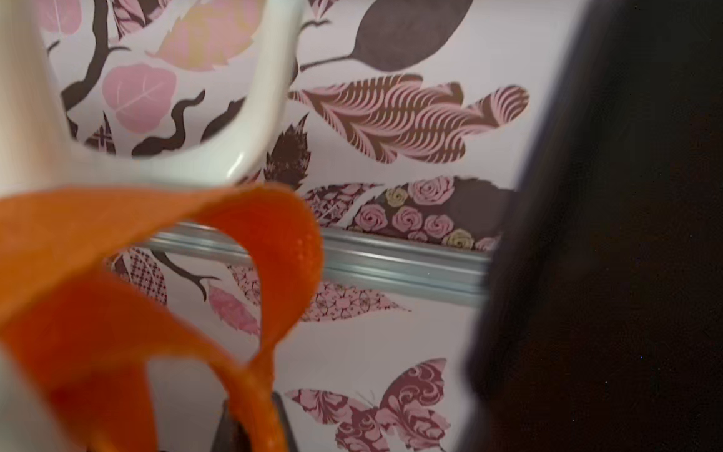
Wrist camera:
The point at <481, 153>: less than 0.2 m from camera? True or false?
False

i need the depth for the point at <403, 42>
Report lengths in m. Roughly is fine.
0.30 m

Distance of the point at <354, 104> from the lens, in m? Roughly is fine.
0.33 m

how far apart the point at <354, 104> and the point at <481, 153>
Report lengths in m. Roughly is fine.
0.10 m

